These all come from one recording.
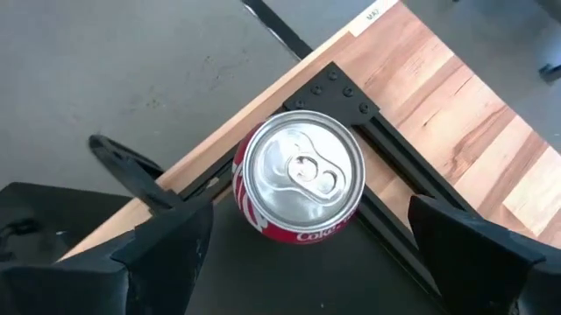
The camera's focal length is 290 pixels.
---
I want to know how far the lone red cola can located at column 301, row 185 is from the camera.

12.0cm.

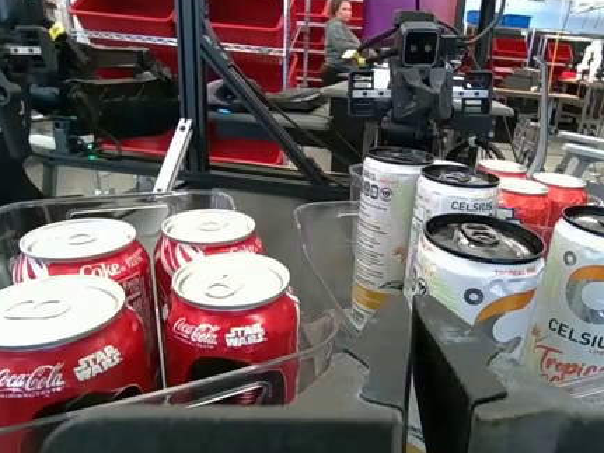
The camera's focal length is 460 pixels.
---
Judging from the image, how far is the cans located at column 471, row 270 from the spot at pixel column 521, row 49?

442.2cm.

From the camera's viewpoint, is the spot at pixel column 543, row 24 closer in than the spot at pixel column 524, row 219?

Nope.

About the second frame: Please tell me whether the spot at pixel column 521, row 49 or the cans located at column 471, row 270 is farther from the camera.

The spot at pixel column 521, row 49.

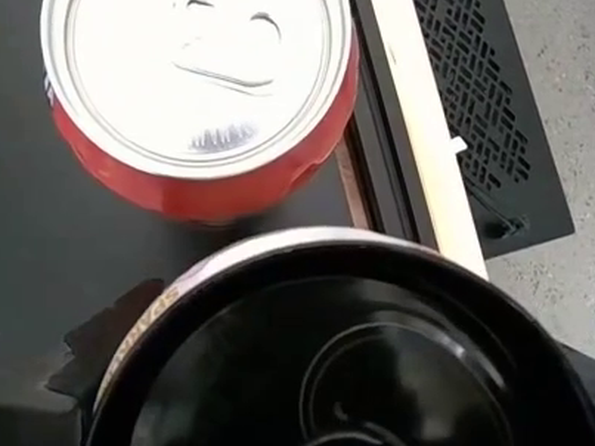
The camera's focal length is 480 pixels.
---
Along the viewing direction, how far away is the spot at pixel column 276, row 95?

7.8cm.

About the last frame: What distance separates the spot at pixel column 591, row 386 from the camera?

6.7cm.

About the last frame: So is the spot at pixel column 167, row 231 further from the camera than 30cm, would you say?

Nope.

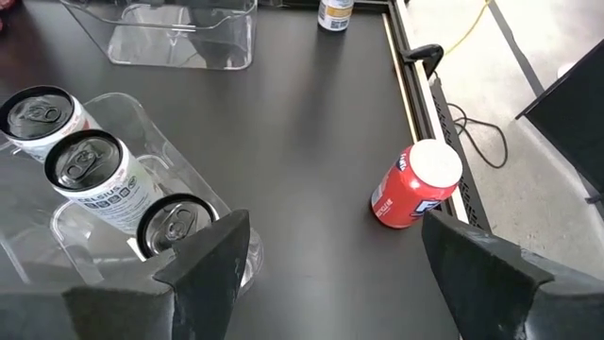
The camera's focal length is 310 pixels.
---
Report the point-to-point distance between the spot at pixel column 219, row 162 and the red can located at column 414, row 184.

25.5cm.

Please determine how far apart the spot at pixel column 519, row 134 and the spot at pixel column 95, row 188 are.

188.9cm.

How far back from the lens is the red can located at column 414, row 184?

30.2cm.

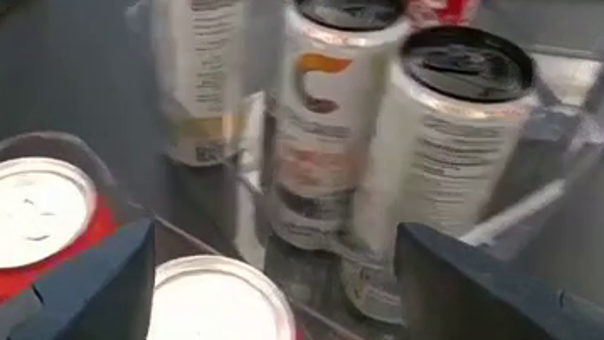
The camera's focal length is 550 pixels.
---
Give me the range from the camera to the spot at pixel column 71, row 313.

6.4cm.

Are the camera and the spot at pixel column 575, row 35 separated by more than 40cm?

Yep.

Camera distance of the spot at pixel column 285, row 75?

27.3cm.

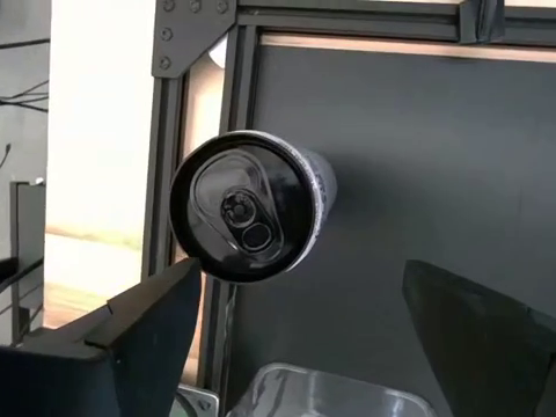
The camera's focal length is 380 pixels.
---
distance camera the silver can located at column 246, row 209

13.4cm.

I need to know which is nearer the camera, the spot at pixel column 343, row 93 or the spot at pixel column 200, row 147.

The spot at pixel column 200, row 147.

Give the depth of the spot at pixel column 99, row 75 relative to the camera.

30.6cm.

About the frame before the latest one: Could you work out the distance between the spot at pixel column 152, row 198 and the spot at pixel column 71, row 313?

31.8cm.

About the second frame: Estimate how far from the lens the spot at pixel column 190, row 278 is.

22.9cm.

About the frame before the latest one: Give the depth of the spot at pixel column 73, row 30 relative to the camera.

52.1cm.

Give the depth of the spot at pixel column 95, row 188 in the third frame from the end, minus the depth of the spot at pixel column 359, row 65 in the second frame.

-35.6cm.

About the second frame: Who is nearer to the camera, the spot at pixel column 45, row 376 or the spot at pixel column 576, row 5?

The spot at pixel column 45, row 376.

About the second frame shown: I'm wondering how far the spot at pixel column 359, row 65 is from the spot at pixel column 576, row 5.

445.1cm.

